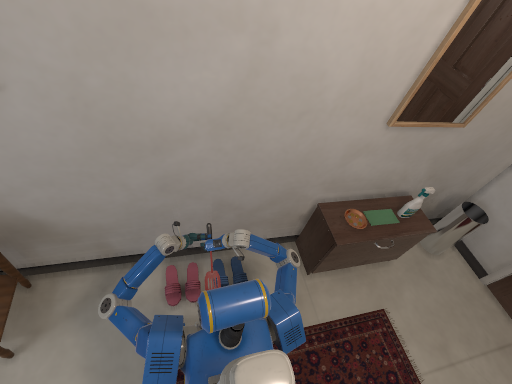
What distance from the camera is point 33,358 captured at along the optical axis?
1356 mm

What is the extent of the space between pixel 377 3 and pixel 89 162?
1163 millimetres

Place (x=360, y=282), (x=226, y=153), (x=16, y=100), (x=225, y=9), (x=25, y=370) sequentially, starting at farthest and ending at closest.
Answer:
(x=360, y=282) → (x=25, y=370) → (x=226, y=153) → (x=16, y=100) → (x=225, y=9)

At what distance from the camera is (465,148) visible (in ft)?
5.428

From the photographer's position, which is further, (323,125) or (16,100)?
(323,125)

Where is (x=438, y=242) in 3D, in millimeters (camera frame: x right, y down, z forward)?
(1459, 404, 2185)

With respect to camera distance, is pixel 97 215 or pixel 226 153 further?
pixel 97 215

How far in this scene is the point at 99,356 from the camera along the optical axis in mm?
1413

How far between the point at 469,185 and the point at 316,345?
1651 mm

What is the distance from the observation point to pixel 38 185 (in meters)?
1.104

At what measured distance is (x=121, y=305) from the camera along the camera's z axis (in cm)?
110.6

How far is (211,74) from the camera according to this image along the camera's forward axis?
0.914m

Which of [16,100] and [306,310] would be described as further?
[306,310]

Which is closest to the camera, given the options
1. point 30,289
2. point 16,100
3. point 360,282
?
point 16,100

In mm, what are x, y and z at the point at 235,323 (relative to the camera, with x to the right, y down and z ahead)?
(-58, 375, 779)

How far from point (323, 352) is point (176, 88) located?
5.357ft

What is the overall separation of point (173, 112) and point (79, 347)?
1.330m

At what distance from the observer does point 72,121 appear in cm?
92.7

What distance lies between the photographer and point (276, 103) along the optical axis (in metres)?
1.068

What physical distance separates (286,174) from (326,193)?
379mm

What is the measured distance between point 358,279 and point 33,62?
2098 millimetres

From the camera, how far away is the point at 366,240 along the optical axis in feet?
5.258

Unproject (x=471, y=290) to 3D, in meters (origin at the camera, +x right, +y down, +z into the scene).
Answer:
(1.681, 0.768, 2.133)
